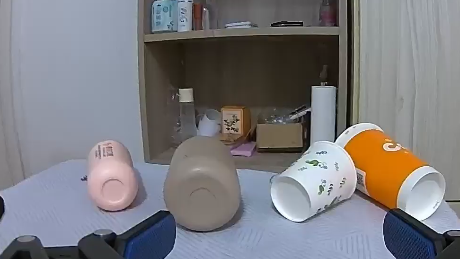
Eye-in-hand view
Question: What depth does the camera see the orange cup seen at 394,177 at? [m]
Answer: 0.359 m.

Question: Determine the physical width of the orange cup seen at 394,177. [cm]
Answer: 6.8 cm.

